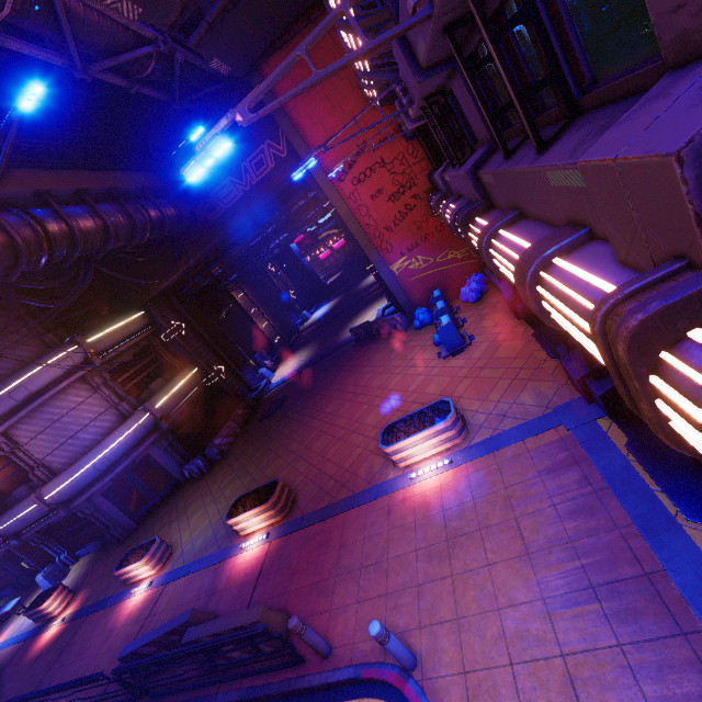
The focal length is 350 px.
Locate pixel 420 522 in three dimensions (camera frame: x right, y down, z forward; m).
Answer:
(1.53, 3.77, 7.71)

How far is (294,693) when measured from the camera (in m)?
6.52

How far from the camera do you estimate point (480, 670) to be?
16.4 ft

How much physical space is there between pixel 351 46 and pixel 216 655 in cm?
1391

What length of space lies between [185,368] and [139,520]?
8.90 meters

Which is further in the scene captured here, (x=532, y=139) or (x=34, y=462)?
(x=34, y=462)

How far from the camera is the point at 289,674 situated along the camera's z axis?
22.2 ft

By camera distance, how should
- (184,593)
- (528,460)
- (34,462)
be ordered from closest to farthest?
(528,460), (184,593), (34,462)

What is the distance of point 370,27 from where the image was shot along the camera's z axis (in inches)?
276

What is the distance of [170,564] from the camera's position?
1313 centimetres

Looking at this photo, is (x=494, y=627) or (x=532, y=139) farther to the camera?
(x=494, y=627)

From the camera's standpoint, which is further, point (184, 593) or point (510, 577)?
point (184, 593)

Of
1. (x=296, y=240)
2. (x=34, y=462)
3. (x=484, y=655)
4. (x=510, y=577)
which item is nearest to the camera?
(x=484, y=655)

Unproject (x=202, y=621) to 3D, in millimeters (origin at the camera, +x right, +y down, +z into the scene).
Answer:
(-3698, 6728, 8734)

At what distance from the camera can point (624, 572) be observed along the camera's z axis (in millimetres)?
4914

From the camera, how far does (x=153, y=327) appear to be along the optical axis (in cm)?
2217

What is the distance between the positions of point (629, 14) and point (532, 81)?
71.7 inches

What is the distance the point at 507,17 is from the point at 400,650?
8.45 metres

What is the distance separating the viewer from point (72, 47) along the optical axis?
947 centimetres

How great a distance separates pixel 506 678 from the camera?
4.78 metres

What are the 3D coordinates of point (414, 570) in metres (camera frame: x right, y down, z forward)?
(1.24, 4.31, 6.89)

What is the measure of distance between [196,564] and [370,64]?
52.6 feet

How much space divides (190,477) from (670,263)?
21645 millimetres
